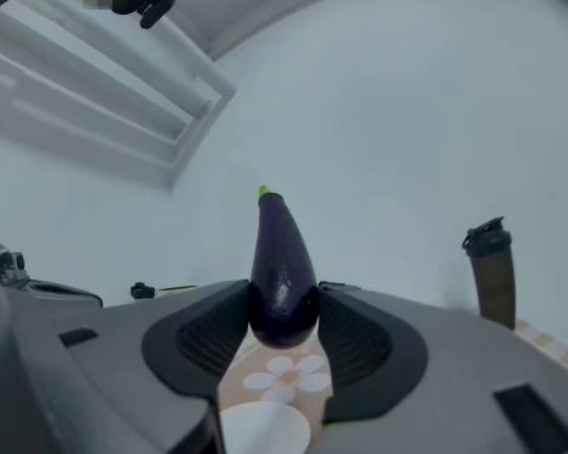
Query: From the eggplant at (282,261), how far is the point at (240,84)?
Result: ~116.8 cm
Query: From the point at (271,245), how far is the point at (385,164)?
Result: ~54.3 cm
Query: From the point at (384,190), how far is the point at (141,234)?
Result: ~107.9 cm
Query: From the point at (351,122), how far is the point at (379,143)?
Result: ~13.2 cm
